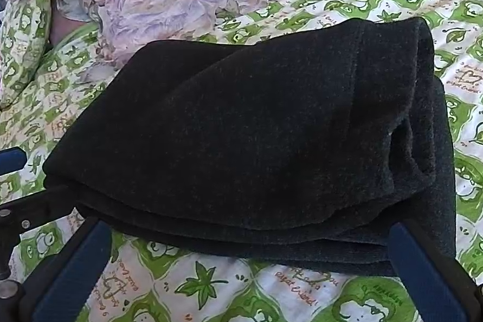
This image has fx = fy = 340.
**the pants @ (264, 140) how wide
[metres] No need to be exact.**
0.12 m

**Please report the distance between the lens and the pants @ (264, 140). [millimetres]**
157 mm

